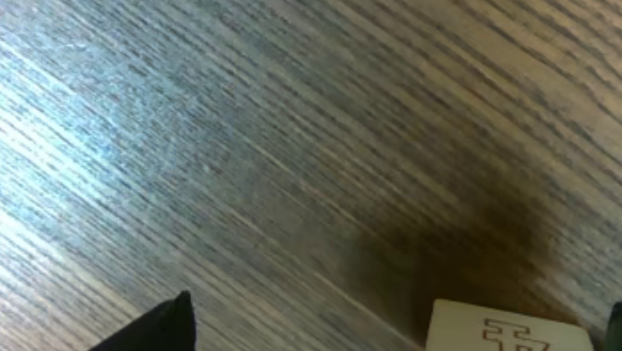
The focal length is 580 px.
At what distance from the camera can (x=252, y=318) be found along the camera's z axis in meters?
0.132

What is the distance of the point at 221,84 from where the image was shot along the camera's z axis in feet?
0.393

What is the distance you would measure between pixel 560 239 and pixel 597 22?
4.2 cm

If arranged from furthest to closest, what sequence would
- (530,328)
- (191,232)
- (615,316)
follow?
(191,232)
(530,328)
(615,316)

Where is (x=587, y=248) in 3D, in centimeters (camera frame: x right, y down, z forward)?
(5.3, 1.4, 10.6)

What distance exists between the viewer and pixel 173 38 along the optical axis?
120 millimetres

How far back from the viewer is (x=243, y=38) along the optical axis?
0.381ft

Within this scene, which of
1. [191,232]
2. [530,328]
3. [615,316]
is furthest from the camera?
[191,232]

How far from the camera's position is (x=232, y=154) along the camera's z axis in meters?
0.123

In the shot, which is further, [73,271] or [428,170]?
[73,271]

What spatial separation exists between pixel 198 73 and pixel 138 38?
0.015m

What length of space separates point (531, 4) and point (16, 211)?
121mm

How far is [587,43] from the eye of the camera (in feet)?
0.317

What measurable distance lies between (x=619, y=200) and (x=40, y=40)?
0.123 m

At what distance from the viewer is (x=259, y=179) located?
123mm

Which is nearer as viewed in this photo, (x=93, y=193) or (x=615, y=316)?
(x=615, y=316)

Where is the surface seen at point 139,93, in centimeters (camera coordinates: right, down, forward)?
(-3.5, -1.7, 12.6)

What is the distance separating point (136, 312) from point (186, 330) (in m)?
0.045

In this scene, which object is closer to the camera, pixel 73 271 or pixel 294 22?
pixel 294 22

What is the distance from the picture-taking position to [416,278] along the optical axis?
0.388 feet

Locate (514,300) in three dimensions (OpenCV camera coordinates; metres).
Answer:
(0.041, 0.025, 0.113)

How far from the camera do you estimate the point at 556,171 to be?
0.342 ft

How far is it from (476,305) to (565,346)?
19 mm
